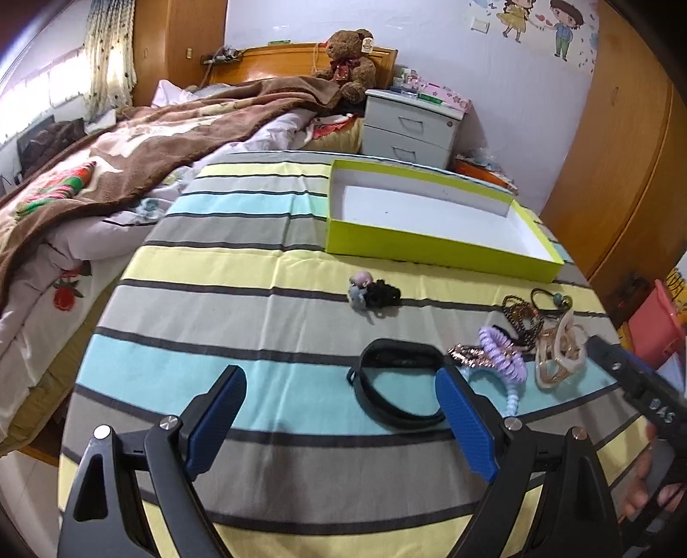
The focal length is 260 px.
1. Judging from the image, how far is the spot at pixel 215,243 from the spot at pixel 506,149?
A. 152 cm
B. 234 cm
C. 558 cm
D. 362 cm
A
2. What depth does the camera see the spot at pixel 510,255 at?
A. 22 cm
B. 33 cm
C. 50 cm
A
3. The spot at pixel 299,71: how much farther than the spot at pixel 392,219?
A. 92 cm
B. 189 cm
A
4. Give the depth of the spot at pixel 215,243 relative to the camera.
A. 22 cm
B. 11 cm
A
5. Report the point-to-point distance between the spot at pixel 392,219 and the spot at pixel 472,381.
A. 9 cm
B. 2 cm
C. 4 cm
D. 18 cm
D
6. Estimate the depth separation of the spot at pixel 483,147 relative to the spot at pixel 472,381.
A. 96 cm
B. 44 cm
A
